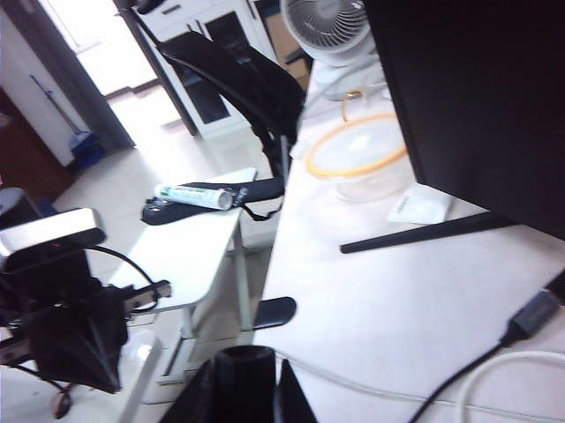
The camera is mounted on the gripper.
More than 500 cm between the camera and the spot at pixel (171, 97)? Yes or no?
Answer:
no
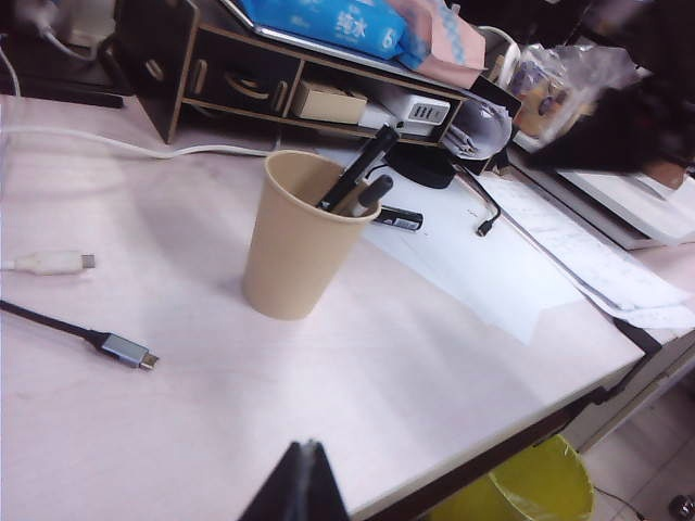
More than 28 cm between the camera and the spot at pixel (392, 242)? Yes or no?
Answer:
yes
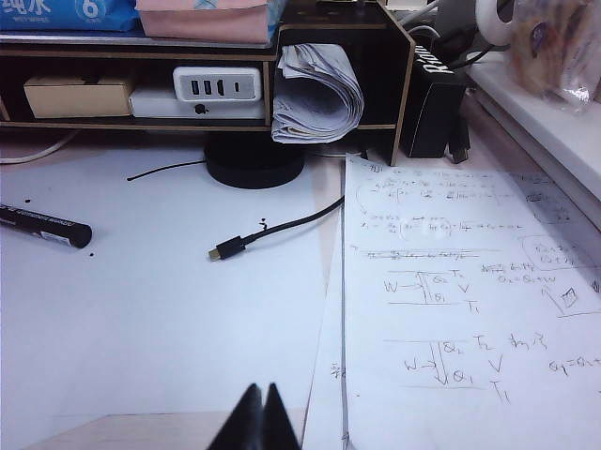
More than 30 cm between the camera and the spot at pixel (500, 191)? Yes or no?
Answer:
yes
